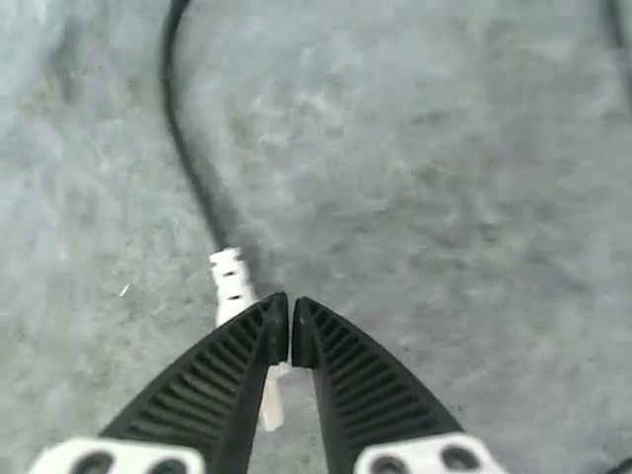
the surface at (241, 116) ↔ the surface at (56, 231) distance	0.07m
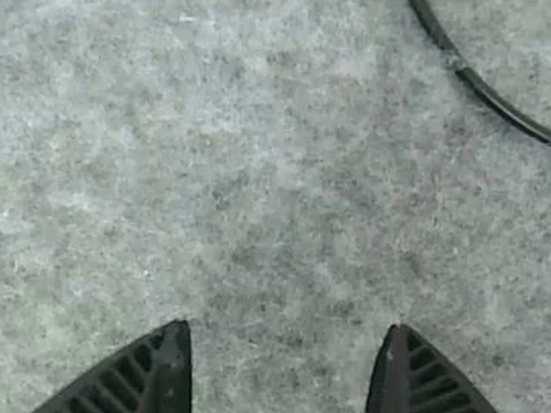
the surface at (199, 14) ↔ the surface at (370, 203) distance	0.06m
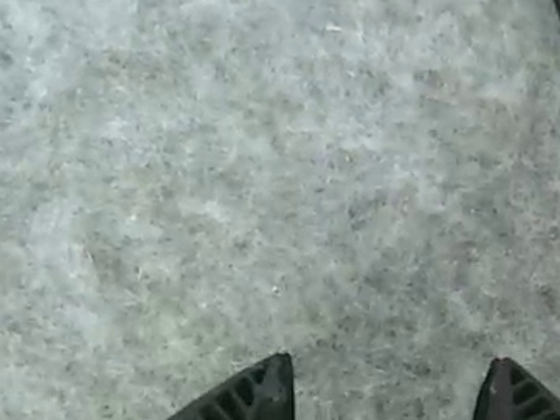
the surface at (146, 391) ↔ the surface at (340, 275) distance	0.05m
